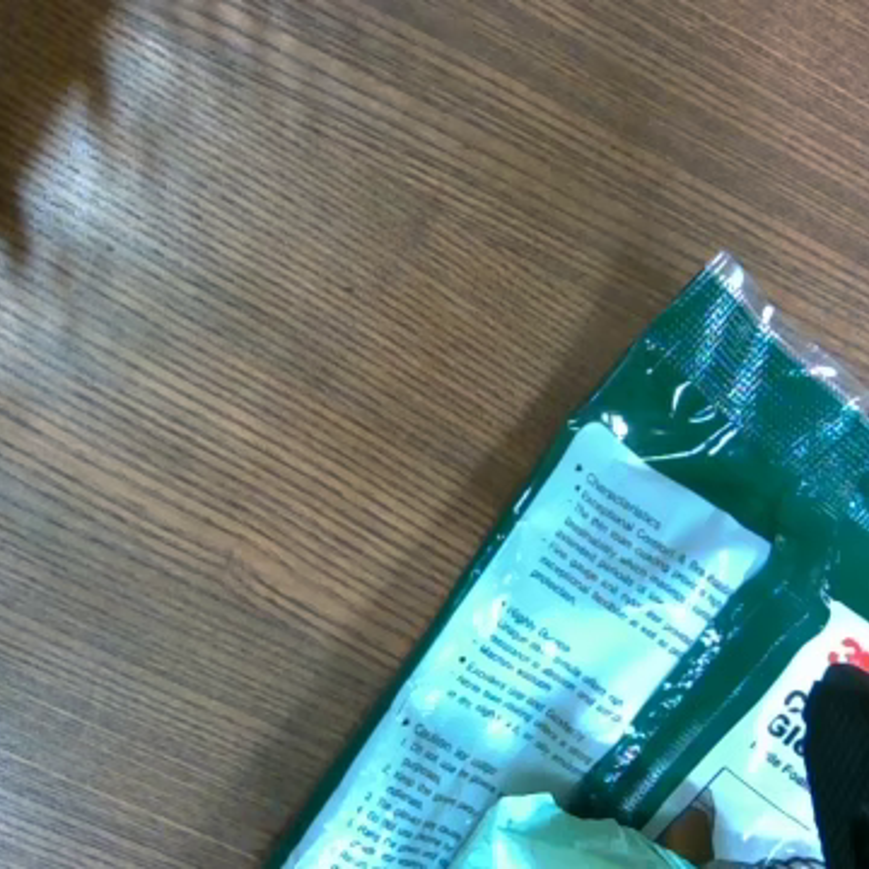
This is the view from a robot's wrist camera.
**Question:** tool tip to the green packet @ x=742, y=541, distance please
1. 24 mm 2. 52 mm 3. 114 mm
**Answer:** 3

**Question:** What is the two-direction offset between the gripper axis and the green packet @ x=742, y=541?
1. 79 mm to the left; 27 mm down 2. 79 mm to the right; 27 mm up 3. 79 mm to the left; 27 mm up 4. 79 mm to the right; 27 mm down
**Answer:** 4

